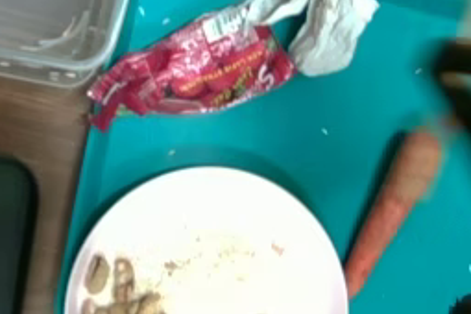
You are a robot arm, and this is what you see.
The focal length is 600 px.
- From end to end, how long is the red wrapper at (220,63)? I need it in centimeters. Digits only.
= 12.5
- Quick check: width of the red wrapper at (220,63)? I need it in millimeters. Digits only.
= 53
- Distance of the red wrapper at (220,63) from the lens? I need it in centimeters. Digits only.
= 39.7
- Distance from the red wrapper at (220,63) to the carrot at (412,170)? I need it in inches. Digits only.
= 5.9
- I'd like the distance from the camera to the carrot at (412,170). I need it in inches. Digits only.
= 15.9
